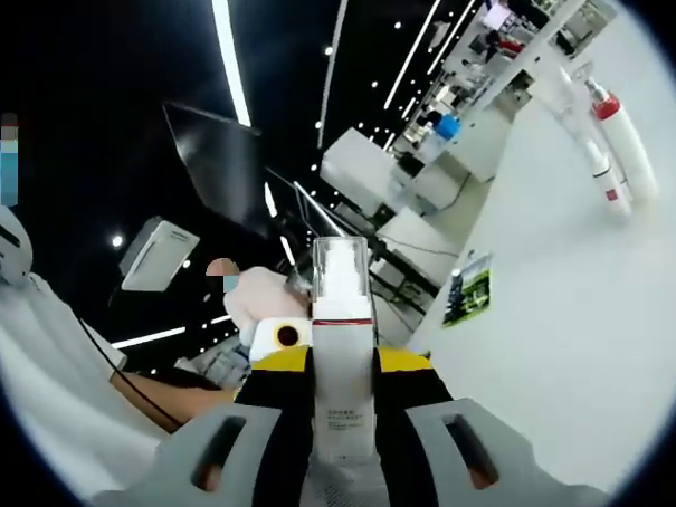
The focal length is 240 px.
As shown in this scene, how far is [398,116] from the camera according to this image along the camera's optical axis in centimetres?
511.8

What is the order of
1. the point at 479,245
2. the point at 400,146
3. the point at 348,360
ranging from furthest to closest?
the point at 400,146, the point at 479,245, the point at 348,360

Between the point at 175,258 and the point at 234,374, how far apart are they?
11.631ft

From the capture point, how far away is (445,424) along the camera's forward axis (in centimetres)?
4.9

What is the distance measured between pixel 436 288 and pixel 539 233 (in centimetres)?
48.9

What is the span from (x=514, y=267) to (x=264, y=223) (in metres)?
0.812

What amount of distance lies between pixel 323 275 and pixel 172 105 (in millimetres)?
633

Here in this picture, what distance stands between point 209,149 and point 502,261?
28.74 inches

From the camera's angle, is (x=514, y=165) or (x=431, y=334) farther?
(x=514, y=165)

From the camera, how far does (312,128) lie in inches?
149.98

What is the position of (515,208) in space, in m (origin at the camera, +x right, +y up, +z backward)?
(0.377, 0.093, -0.393)

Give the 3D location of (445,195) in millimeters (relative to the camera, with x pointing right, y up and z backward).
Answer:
(1715, 912, -3431)

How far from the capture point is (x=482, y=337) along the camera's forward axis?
0.279 metres

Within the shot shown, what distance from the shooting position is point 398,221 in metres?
2.014

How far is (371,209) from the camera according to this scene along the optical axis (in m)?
5.140

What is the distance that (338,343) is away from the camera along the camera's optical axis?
0.339ft

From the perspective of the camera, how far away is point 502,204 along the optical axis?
0.460 m

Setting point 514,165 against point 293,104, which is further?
point 293,104

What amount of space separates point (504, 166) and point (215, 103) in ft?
8.330

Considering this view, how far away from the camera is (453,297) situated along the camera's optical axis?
0.429 metres

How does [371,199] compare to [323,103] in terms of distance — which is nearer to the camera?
[323,103]

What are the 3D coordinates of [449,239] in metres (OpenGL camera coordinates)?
(1.366, 0.163, -2.669)

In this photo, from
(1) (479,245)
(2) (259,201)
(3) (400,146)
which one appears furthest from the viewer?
(3) (400,146)
